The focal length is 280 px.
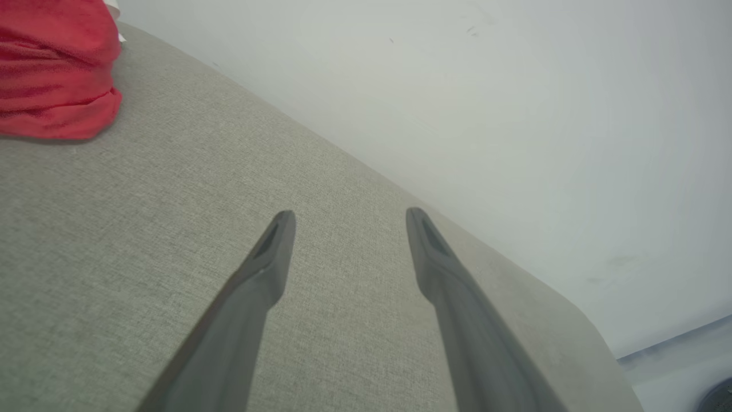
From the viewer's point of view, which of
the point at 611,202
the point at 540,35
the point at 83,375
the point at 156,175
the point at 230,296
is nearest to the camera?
the point at 230,296

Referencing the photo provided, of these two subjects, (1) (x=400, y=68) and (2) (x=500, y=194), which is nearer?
(1) (x=400, y=68)

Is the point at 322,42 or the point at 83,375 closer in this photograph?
the point at 83,375

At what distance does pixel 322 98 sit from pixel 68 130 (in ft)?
1.432

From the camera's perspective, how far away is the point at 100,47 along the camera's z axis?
19.9 centimetres

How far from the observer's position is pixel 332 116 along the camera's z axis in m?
0.595

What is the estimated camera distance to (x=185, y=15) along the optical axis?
1.681 feet

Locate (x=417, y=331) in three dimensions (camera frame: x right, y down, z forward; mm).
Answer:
(51, 128, 266)

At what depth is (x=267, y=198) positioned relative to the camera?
27.0 cm

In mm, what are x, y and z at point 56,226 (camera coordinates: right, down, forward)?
(-187, 17, 159)

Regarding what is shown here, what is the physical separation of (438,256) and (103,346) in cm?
18.1

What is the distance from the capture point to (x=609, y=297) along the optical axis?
0.832m

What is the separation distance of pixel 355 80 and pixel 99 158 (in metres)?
0.444

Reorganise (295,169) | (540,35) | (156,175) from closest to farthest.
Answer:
(156,175)
(295,169)
(540,35)

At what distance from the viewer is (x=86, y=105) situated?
195mm

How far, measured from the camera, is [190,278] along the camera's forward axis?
0.184m

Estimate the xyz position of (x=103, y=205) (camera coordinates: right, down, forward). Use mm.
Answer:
(-176, 5, 182)

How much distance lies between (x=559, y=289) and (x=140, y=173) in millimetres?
1024

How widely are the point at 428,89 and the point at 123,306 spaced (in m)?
0.550

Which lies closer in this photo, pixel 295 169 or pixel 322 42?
pixel 295 169

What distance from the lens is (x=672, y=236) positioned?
0.690m

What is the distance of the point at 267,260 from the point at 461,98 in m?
0.565

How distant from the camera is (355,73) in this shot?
54.5 centimetres
